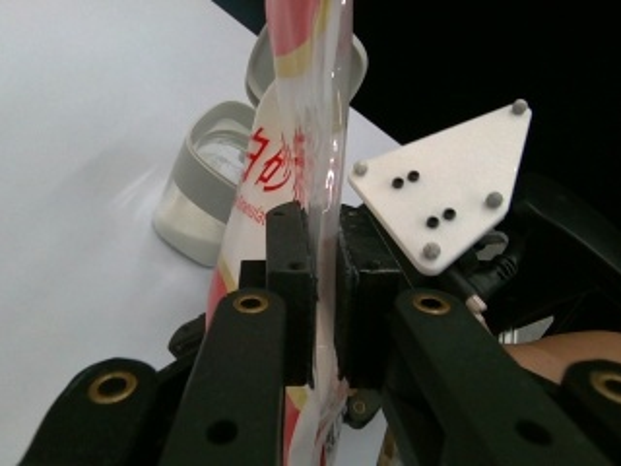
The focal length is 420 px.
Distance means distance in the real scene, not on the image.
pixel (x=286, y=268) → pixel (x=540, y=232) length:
19.2 inches.
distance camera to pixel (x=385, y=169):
6.4 inches.
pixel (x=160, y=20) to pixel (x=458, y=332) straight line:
19.8 inches.
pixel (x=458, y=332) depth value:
2.7 inches.
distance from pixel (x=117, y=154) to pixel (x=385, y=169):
10.6 inches.
